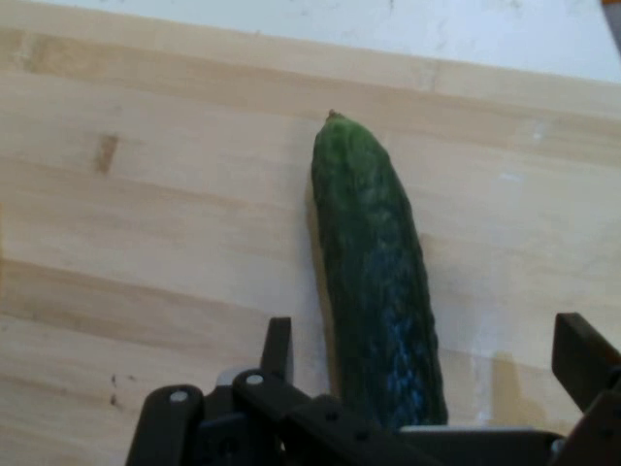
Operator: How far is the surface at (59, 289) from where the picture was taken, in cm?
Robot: about 26.3 cm
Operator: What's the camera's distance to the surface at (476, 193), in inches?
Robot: about 10.5 in
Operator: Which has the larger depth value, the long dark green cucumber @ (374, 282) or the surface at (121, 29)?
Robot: the surface at (121, 29)
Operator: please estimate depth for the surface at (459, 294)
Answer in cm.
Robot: about 25.1 cm
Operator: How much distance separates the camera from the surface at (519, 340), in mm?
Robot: about 244 mm
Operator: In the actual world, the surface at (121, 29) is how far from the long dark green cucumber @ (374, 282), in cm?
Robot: about 19.9 cm
